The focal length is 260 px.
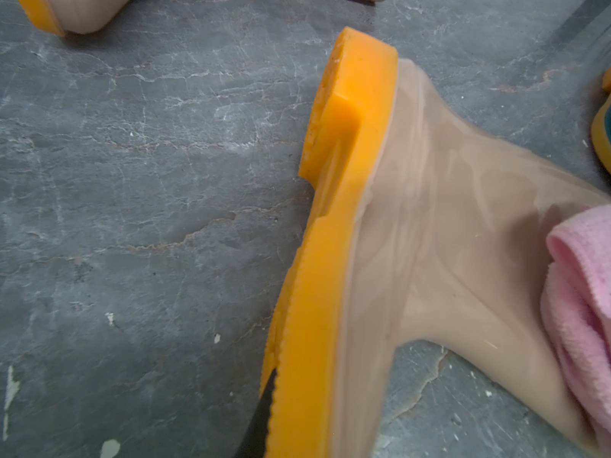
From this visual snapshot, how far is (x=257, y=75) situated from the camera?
197 millimetres

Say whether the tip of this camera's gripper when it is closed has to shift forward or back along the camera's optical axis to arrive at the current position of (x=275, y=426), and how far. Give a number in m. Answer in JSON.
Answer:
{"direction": "back", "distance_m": 0.031}

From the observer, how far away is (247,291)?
0.139 metres

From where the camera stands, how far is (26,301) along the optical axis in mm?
115

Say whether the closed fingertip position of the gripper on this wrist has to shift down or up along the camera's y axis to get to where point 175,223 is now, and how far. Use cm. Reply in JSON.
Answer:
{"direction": "up", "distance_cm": 5.4}

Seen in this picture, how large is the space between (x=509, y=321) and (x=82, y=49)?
31.9cm

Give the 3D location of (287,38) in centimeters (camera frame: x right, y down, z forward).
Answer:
(-1.5, -15.3, 22.1)

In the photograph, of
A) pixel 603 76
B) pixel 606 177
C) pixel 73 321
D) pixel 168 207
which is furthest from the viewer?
pixel 603 76

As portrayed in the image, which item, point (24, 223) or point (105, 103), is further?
point (105, 103)

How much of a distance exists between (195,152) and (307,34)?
0.499ft

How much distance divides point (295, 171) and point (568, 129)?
11.99 inches

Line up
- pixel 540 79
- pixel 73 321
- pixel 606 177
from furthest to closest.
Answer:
pixel 540 79
pixel 606 177
pixel 73 321

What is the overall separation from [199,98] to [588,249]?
0.248 meters

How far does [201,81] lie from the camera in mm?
183

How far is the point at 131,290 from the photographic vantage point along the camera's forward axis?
0.415ft

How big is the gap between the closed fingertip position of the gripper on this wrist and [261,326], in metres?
0.045

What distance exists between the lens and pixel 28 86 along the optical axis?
152mm

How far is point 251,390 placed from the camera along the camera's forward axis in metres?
0.123

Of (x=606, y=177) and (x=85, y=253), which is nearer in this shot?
(x=85, y=253)

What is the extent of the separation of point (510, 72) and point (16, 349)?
444 mm

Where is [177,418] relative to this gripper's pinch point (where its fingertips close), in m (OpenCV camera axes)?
(-0.056, 0.028, 0.018)

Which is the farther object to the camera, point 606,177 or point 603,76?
point 603,76

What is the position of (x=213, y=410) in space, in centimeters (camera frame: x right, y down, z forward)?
(-4.2, 7.8, 11.7)

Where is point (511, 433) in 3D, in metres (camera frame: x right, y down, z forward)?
(0.115, 0.107, 0.143)

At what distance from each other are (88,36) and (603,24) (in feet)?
2.174

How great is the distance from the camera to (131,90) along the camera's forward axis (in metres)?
0.167

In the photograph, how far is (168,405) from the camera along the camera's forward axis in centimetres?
11.4
